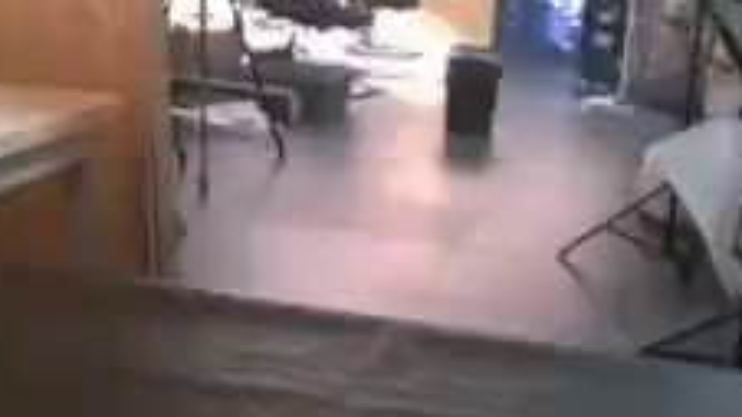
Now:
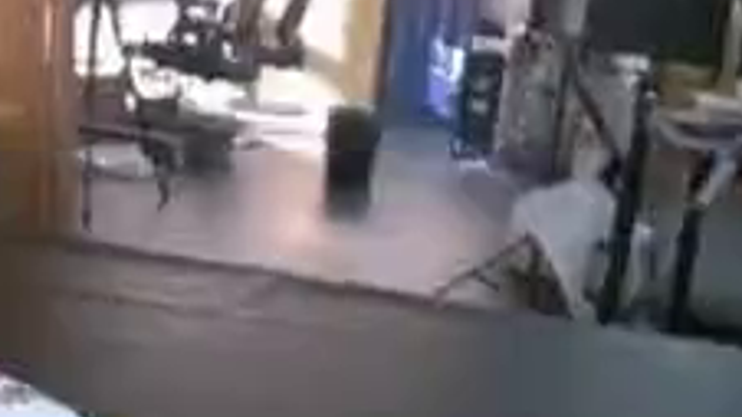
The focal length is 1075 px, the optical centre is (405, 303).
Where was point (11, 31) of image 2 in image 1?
[105, 18]
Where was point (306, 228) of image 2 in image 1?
[427, 182]
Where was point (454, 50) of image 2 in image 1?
out of view
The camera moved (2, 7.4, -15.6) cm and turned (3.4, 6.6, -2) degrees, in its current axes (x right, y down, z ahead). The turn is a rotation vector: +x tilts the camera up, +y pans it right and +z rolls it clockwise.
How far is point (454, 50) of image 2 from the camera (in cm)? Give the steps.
In image 1: out of view, so can't triangulate
Depth by eye: about 652.9 cm
